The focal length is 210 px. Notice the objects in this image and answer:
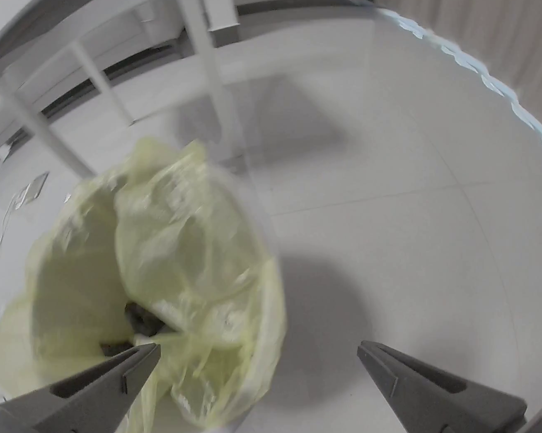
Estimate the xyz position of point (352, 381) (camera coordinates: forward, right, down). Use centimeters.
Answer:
(25.3, 12.5, 23.8)

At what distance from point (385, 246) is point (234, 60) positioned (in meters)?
0.91

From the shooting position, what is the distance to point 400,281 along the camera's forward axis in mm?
318

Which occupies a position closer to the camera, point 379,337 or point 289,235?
point 379,337

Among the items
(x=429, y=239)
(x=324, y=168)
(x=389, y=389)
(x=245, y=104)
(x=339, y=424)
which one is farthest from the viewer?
(x=245, y=104)

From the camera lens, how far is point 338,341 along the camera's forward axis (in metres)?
0.28

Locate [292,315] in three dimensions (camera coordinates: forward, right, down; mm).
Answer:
(313, 35, 153)

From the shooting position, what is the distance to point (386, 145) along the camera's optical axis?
47.0 centimetres

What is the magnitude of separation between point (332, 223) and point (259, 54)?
83.6cm

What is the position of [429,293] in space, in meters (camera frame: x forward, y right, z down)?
(0.301, 0.270, 0.121)

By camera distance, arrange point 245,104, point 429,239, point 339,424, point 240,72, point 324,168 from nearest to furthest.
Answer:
point 339,424 → point 429,239 → point 324,168 → point 245,104 → point 240,72

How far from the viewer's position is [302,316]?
311mm

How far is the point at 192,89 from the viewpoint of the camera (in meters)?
0.72

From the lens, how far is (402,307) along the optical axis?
0.976 feet

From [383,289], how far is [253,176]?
33.0cm

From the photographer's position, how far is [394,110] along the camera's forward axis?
21.23 inches

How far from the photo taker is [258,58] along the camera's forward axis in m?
0.79

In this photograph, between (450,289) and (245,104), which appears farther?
(245,104)

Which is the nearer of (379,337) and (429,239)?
(379,337)

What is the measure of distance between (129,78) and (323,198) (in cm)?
127.4

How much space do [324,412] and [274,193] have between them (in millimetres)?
388

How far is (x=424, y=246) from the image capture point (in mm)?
342

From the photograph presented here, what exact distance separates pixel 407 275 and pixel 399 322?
7.9 cm
